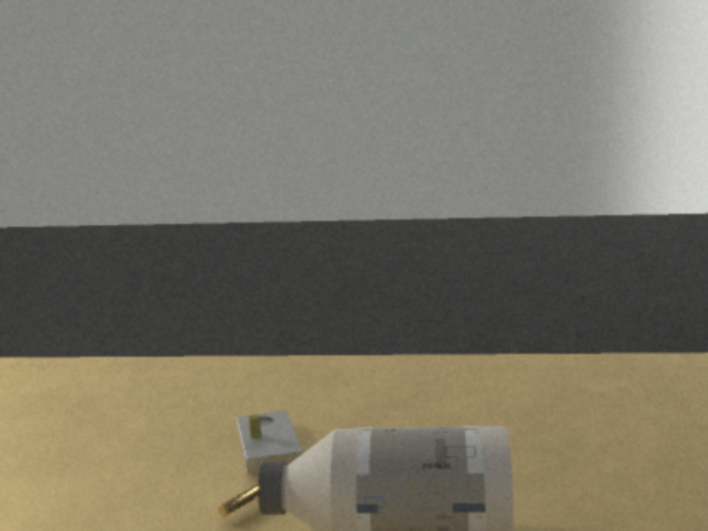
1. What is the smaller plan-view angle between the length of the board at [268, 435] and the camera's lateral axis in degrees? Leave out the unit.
77
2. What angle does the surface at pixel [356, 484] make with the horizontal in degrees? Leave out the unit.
59
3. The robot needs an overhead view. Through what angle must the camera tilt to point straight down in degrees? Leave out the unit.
76
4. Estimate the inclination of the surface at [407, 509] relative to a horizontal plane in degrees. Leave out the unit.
83
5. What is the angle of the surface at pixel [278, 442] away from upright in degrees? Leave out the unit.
90
